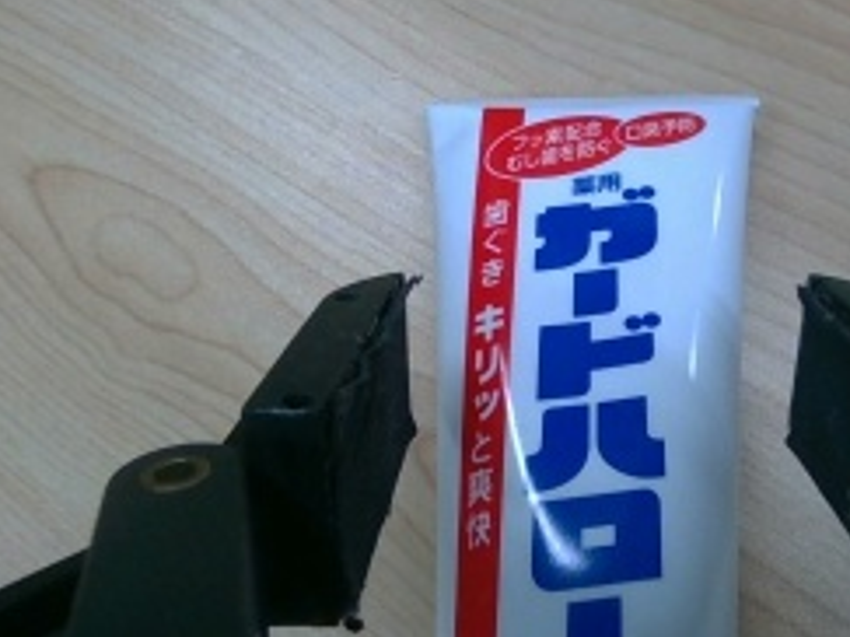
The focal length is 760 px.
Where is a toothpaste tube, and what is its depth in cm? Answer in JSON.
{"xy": [585, 183], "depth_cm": 12.6}
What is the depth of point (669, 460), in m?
0.106
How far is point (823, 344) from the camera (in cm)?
9.2
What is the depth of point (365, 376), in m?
0.079
